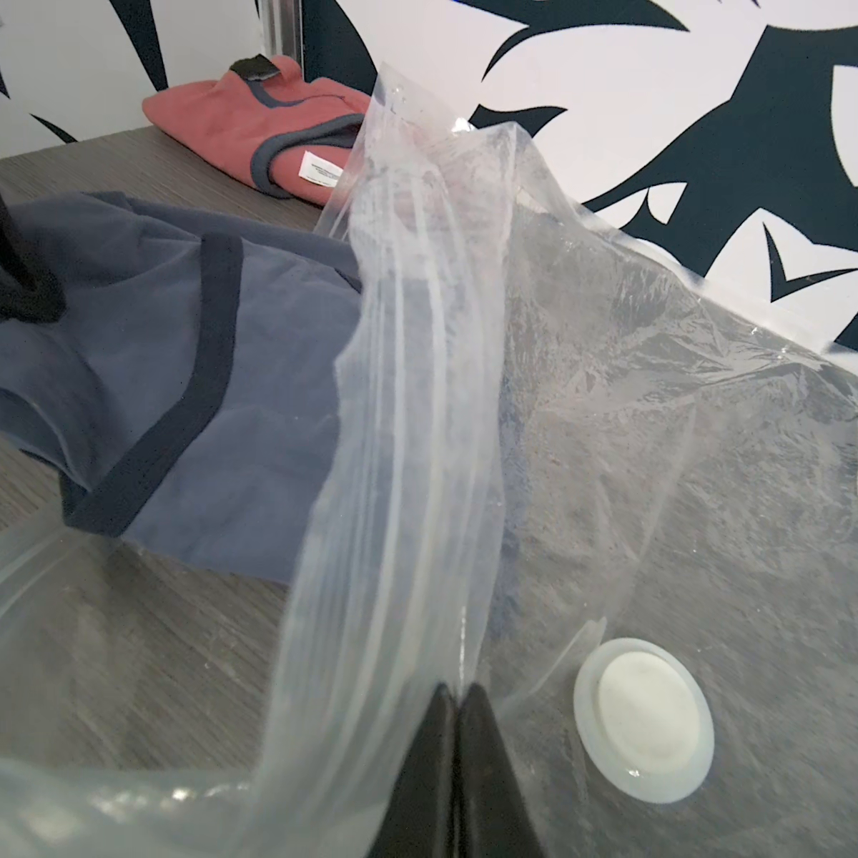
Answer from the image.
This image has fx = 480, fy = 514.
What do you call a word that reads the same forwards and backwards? A word that reads the same in both directions is called a palindrome.
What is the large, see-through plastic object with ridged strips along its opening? Bag
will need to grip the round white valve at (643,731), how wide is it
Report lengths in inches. ~2.2 in
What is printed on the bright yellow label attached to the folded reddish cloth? The label on the reddish cloth is white, not bright yellow.
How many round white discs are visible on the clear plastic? Just one
